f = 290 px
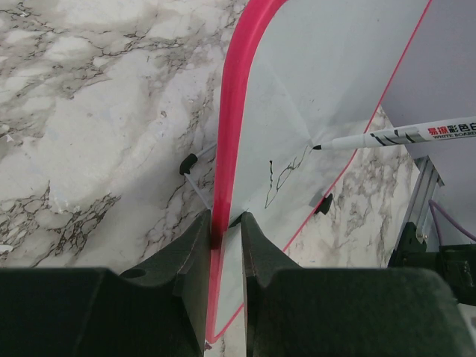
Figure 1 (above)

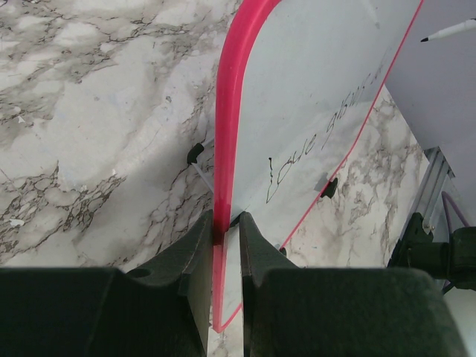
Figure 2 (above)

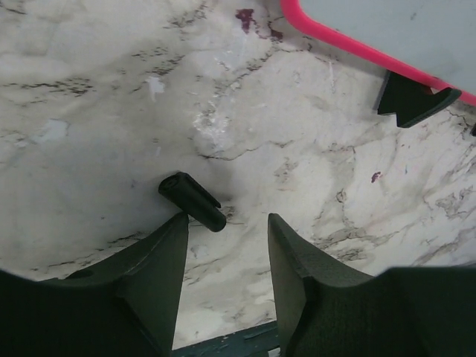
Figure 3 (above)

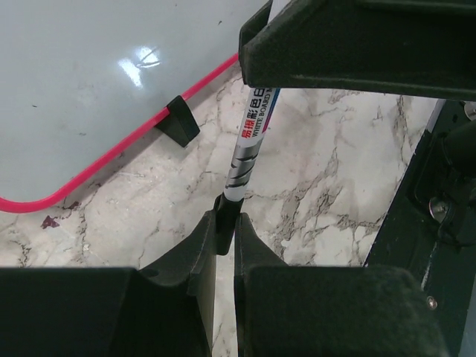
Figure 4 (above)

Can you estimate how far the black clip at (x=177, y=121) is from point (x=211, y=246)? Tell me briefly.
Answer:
Best guess: 12.6 centimetres.
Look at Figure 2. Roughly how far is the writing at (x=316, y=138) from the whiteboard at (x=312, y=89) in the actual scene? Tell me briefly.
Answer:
6.6 centimetres
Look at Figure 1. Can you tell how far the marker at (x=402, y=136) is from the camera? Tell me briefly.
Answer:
Maybe 16.1 centimetres.
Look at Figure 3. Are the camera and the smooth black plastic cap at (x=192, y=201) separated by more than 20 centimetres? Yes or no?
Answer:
No
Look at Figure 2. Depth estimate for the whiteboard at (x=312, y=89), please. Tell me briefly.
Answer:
Depth: 14.7 centimetres.
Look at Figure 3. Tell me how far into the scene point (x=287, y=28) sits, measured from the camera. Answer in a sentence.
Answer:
I'd estimate 12.9 centimetres.
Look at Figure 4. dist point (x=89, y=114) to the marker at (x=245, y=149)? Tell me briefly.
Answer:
10.1 centimetres
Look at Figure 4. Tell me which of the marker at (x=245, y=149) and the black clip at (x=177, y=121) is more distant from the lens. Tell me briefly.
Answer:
The black clip, I'd say.
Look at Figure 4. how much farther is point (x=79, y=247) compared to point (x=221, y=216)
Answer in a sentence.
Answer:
Point (x=79, y=247) is farther by 4.2 centimetres.
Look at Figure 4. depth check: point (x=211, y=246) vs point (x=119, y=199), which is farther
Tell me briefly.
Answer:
Looks like point (x=119, y=199).
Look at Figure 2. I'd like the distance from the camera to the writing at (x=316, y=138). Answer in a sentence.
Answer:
It's about 20.8 centimetres away.
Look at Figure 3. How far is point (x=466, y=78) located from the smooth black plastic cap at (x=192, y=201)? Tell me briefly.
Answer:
Straight line: 15.7 centimetres.
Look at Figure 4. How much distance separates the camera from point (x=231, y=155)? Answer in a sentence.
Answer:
Its depth is about 24.5 centimetres.
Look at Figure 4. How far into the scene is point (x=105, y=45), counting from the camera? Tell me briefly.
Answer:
15.8 centimetres.
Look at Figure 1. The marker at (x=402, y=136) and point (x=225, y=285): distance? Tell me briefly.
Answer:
~13.2 centimetres
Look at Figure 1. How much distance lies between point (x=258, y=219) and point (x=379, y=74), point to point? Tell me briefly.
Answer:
About 18.3 centimetres, straight-line.
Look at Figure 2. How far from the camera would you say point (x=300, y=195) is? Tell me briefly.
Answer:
About 27.6 centimetres.
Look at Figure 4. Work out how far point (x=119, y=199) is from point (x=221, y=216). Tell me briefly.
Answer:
Around 9.6 centimetres, point to point.
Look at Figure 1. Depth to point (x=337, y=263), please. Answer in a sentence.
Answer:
That's 43.0 centimetres.
